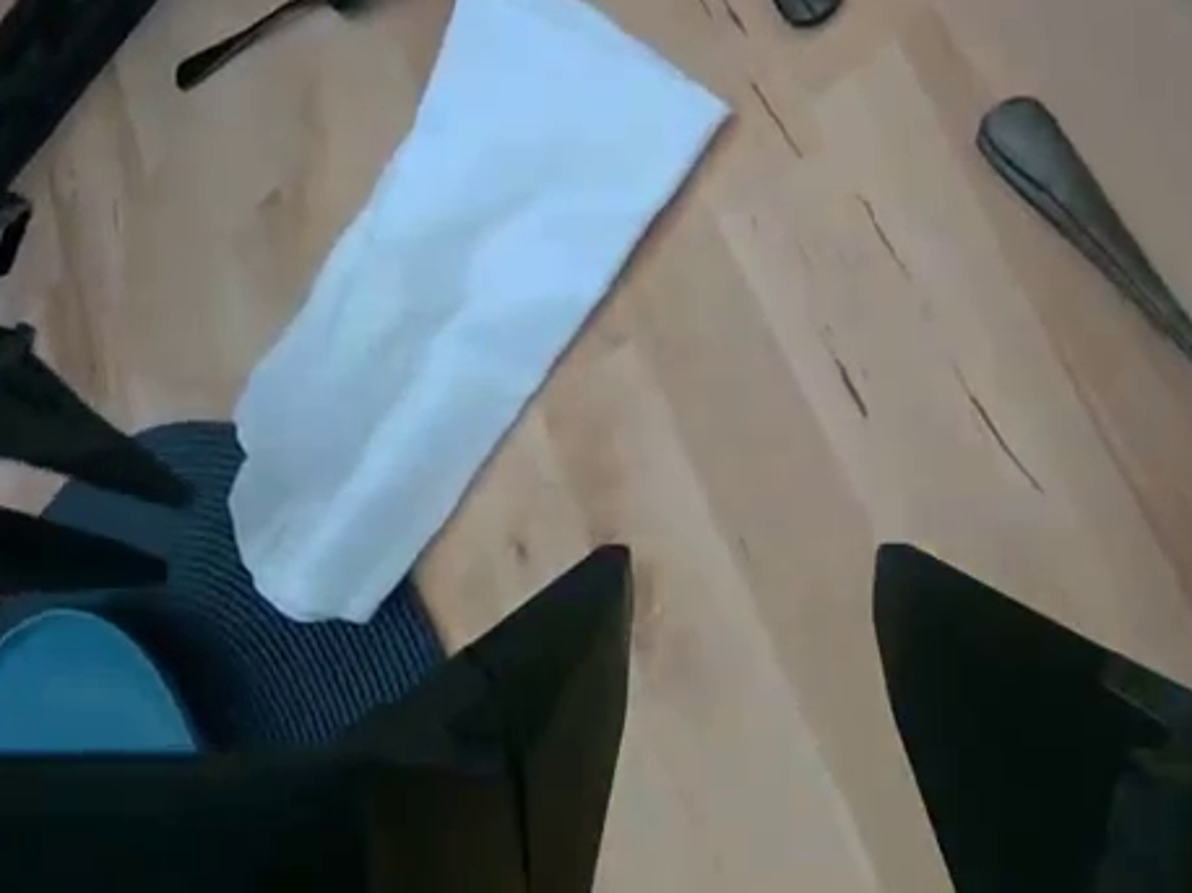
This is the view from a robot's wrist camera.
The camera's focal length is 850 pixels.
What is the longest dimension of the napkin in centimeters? 24.3
